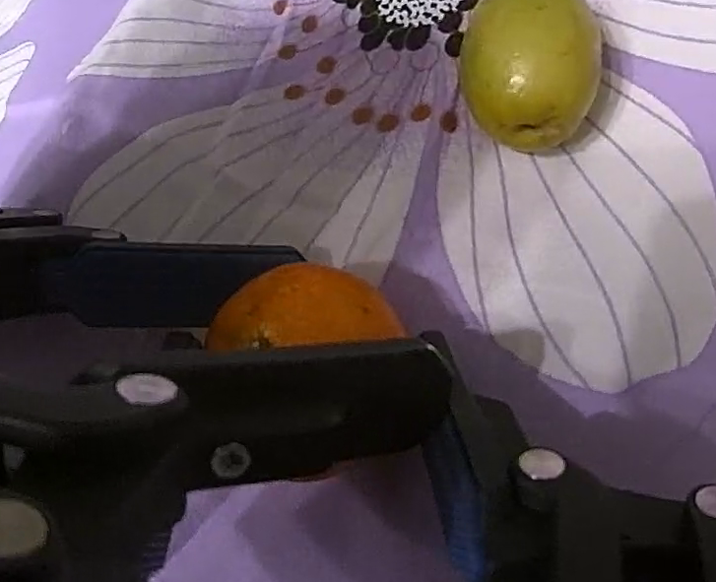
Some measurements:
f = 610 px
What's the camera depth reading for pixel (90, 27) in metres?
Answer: 0.226
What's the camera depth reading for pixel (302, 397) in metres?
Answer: 0.080
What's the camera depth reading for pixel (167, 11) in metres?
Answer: 0.177
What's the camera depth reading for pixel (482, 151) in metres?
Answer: 0.148
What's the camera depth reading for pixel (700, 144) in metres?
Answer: 0.125
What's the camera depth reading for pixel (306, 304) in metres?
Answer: 0.106
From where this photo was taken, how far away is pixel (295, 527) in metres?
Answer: 0.122
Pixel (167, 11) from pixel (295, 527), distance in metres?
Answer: 0.161
